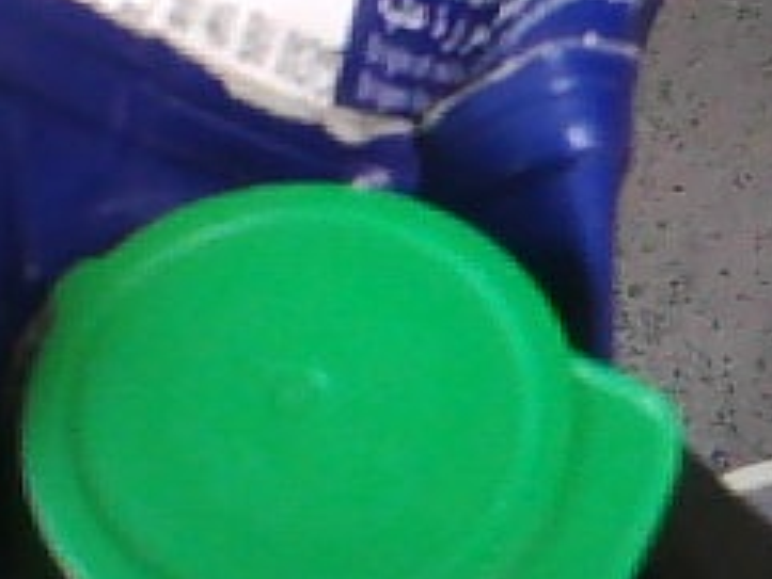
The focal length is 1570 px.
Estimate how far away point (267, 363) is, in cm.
8.0
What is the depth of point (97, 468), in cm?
7.8
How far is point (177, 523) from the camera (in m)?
0.077
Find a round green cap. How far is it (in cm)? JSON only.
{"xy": [318, 471], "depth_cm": 7.8}
